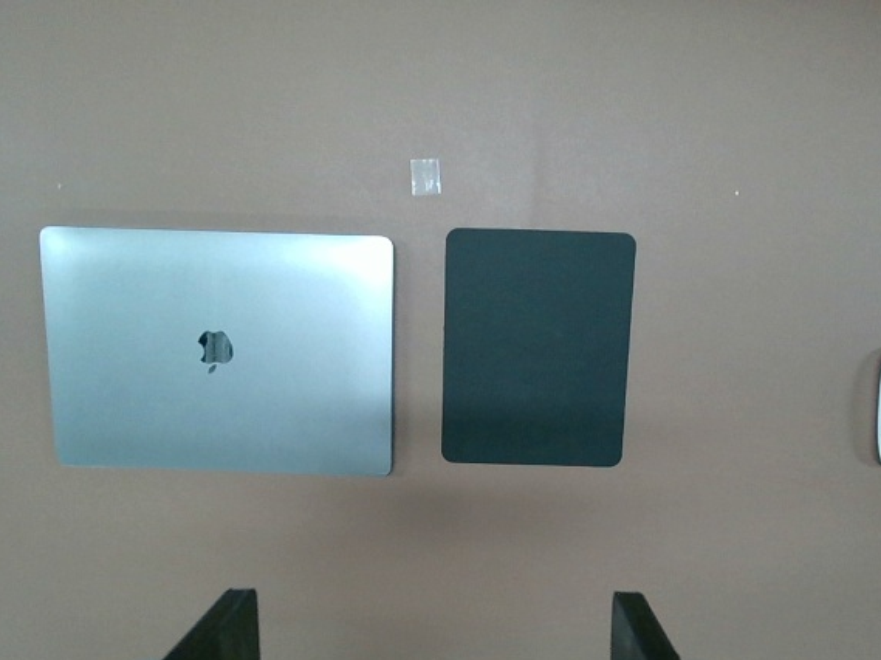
the closed grey laptop seen at [217, 349] lateral side vs the fingertips: left
remaining gripper advance to the closed grey laptop seen at [217, 349]: 364 millimeters
gripper-frame up/down to the closed grey laptop seen at [217, 349]: up by 56 millimeters
